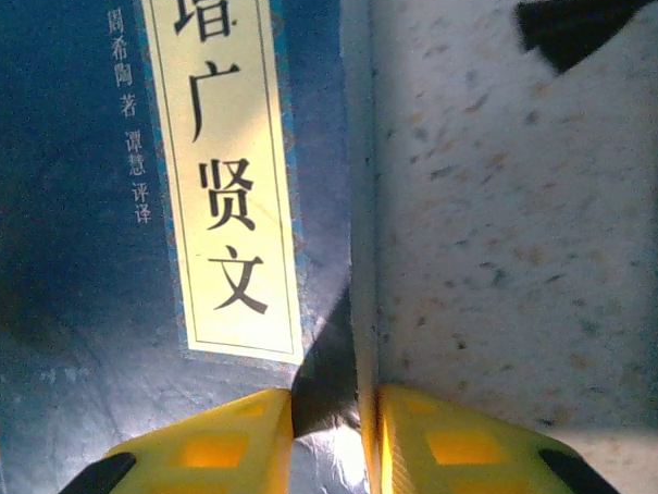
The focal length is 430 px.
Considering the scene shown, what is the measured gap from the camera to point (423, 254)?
8.4 cm

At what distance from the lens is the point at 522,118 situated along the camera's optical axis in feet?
0.240

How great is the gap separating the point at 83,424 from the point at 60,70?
0.093 meters

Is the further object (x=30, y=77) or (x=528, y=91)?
(x=30, y=77)

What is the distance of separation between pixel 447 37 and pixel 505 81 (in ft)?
0.042

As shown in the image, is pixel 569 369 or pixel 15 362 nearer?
pixel 569 369

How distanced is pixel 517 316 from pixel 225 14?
0.078 meters

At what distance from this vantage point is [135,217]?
0.315 ft

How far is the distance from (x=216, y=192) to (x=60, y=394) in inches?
3.18

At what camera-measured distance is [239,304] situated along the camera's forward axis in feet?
0.295

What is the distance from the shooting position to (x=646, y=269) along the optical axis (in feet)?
0.230

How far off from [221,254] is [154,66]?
4.0 cm

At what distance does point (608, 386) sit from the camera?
0.248 ft

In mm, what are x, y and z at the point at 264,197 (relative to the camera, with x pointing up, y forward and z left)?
(10, 83, 13)

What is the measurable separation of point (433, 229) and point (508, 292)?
0.060 ft

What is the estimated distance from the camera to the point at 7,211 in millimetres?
113

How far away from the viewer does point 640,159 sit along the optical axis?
68mm

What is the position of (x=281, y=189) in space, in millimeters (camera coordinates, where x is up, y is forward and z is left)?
(11, 82, 9)

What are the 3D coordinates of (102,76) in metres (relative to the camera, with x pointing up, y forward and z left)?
(0.037, 0.092, 0.049)

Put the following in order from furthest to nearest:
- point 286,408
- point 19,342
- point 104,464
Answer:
point 19,342
point 286,408
point 104,464

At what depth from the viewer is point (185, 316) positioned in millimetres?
96

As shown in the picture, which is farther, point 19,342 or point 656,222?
point 19,342

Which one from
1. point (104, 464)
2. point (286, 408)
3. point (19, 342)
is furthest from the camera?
point (19, 342)
